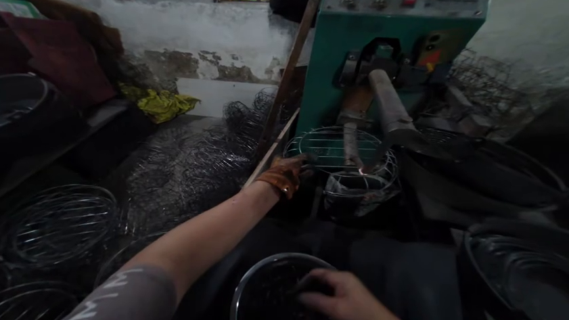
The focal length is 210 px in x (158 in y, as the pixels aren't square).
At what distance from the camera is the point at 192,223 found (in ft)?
0.99

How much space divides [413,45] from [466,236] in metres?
0.69

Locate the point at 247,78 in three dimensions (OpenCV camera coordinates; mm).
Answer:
(-254, -755, 1355)

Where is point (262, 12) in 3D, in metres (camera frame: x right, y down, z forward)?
(-0.108, -1.015, 0.956)

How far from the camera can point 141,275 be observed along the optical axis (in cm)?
23.4

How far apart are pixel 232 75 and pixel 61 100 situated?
92.2 cm

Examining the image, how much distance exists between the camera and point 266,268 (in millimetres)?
410

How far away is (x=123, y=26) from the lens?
1.07m

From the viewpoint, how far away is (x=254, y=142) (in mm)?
997

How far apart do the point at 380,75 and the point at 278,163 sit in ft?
1.14

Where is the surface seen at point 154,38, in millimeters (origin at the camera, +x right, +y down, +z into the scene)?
(-814, -1014, 1134)

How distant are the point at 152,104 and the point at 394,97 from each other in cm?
152.5

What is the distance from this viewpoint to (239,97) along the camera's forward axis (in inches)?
56.03

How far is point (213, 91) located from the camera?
1.45 m

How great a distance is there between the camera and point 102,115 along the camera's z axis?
40.15 inches

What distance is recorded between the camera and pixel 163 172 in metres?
1.16

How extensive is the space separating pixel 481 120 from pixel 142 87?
6.484 feet

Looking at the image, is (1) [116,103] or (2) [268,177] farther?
(1) [116,103]

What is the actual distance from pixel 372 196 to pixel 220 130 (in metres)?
1.12
